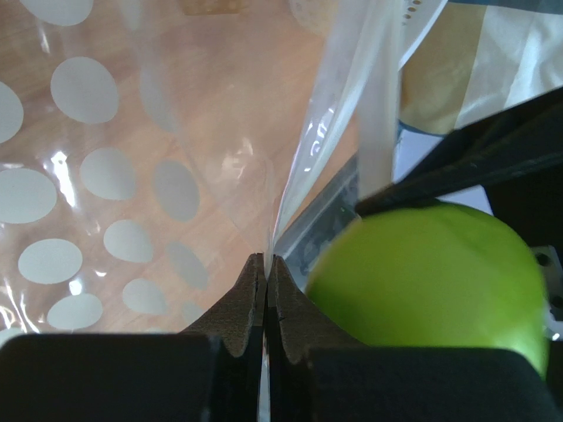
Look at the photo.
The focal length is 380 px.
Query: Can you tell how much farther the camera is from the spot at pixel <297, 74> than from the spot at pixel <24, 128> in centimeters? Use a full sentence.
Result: The front-to-back separation from the spot at pixel <24, 128> back to the spot at pixel <297, 74> is 19 centimeters.
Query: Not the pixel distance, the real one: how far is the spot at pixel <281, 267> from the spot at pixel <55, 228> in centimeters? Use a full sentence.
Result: The distance of the spot at pixel <281, 267> from the spot at pixel <55, 228> is about 15 centimeters.
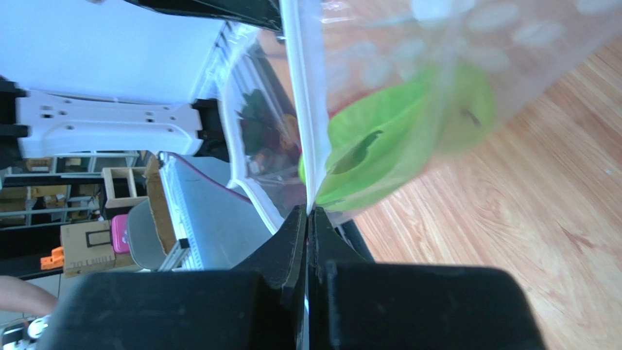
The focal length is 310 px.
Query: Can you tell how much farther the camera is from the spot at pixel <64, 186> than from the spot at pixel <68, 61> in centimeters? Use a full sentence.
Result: The front-to-back separation from the spot at pixel <68, 61> back to the spot at pixel <64, 186> is 308 centimeters.
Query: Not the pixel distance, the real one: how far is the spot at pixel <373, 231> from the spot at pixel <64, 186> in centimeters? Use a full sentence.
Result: The distance of the spot at pixel <373, 231> from the spot at pixel <64, 186> is about 443 centimeters.
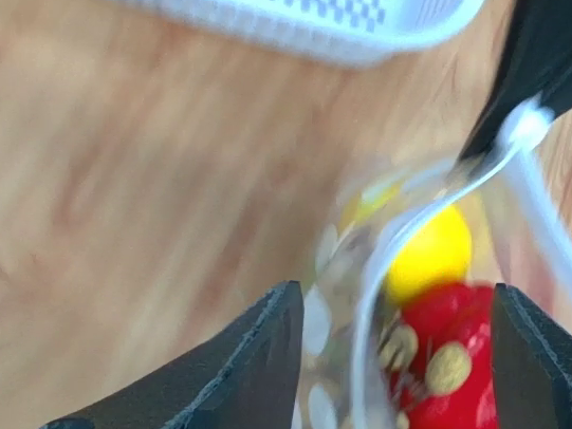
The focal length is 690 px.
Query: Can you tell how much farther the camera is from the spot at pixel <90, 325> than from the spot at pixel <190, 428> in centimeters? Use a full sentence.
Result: The front-to-back separation from the spot at pixel <190, 428> back to the spot at pixel <90, 325> is 33 centimeters.
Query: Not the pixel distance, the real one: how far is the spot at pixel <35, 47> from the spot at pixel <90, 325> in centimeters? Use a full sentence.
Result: The distance of the spot at pixel <35, 47> from the spot at pixel <90, 325> is about 17 centimeters.
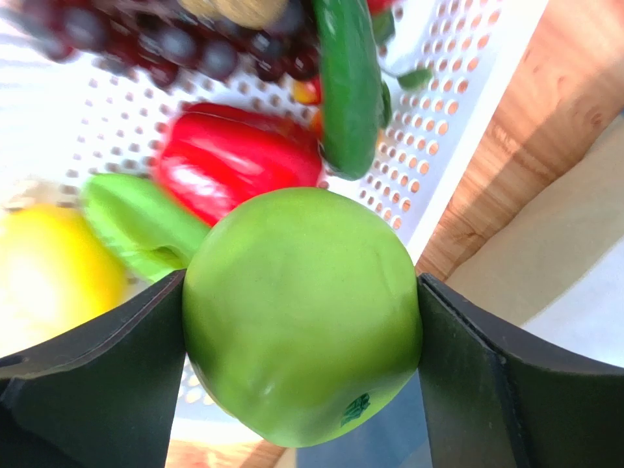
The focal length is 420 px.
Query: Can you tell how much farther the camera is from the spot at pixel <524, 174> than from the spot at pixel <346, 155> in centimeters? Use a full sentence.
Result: The front-to-back separation from the spot at pixel <346, 155> back to the spot at pixel <524, 174> is 9 centimeters.
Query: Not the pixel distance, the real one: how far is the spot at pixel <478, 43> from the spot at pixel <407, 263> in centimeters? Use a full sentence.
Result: The distance of the spot at pixel <478, 43> from the spot at pixel <407, 263> is about 15 centimeters.
